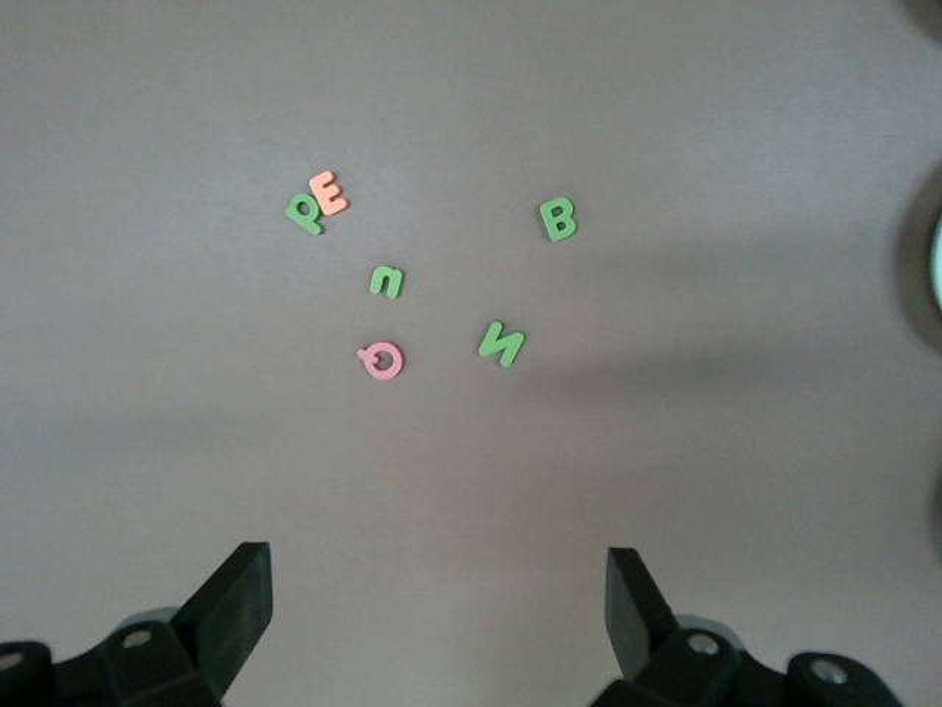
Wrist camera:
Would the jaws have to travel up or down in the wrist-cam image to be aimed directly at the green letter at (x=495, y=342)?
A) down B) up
B)
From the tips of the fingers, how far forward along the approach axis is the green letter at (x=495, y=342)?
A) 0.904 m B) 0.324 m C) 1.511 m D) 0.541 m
B)
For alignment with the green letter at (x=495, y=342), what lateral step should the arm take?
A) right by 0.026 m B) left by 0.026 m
A)
